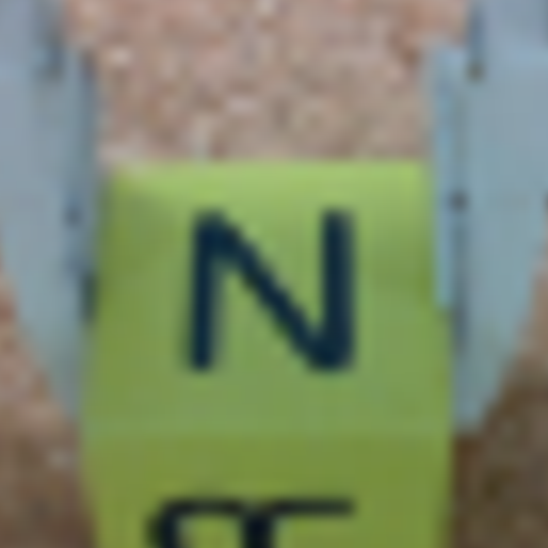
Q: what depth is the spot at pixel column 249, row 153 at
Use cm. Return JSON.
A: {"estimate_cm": 22.1}
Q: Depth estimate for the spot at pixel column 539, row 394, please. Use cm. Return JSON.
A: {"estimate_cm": 19.5}
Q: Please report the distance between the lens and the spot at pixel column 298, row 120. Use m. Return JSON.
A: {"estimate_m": 0.224}
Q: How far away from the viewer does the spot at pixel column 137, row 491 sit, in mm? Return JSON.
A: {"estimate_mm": 171}
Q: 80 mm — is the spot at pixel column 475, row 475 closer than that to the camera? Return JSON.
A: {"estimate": false}
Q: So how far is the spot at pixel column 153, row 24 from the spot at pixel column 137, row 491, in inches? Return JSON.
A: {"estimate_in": 3.5}
